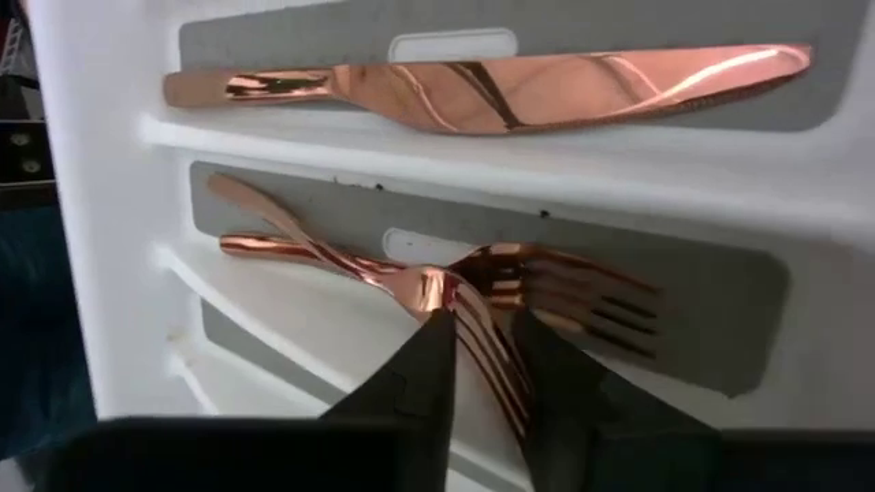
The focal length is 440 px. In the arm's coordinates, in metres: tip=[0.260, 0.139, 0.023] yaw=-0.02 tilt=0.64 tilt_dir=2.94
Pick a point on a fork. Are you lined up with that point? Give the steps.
Fork: at (465, 295)
Spot straight below the gripper: (484, 322)
Offset right in the picture ≈ -0.011 m
Offset up in the picture ≈ 0.002 m
Picture right, in the arm's axes = (cos(yaw), sin(yaw)) = (cos(-0.02), sin(-0.02)) = (1.000, -0.020)
Picture up, in the arm's axes = (-sin(yaw), cos(yaw)) = (0.020, 1.000)
Move = offset right × picture right + offset up × picture up = -0.011 × (1.000, -0.020) + 0.002 × (0.020, 1.000) = (-0.011, 0.002) m
New position = tip + move = (0.260, 0.139) + (-0.011, 0.002) = (0.249, 0.141) m
Distance to move = √((-0.011)² + 0.002²) = 0.011 m
Lined up (within 0.02 m)? 0.011 < 0.02, so yes
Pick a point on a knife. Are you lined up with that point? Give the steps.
Knife: at (477, 84)
Spot straight below the gripper: (484, 322)
Offset right in the picture ≈ -0.014 m
Offset up in the picture ≈ 0.059 m
Picture right, in the arm's axes = (cos(yaw), sin(yaw)) = (cos(-0.02), sin(-0.02)) = (1.000, -0.020)
Picture up, in the arm's axes = (-sin(yaw), cos(yaw)) = (0.020, 1.000)
Move = offset right × picture right + offset up × picture up = -0.014 × (1.000, -0.020) + 0.059 × (0.020, 1.000) = (-0.013, 0.059) m
New position = tip + move = (0.260, 0.139) + (-0.013, 0.059) = (0.247, 0.198) m
Distance to move = √((-0.013)² + 0.059²) = 0.060 m
Lined up (within 0.02 m)? 0.060 ≥ 0.02, so no
